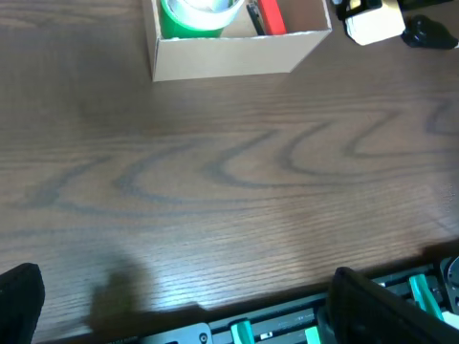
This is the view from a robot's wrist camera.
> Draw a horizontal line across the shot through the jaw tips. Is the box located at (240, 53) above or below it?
above
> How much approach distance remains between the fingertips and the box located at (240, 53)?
302mm
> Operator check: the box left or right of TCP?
right
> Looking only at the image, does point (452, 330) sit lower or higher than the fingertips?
lower
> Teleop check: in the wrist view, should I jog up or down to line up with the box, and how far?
up: 38mm
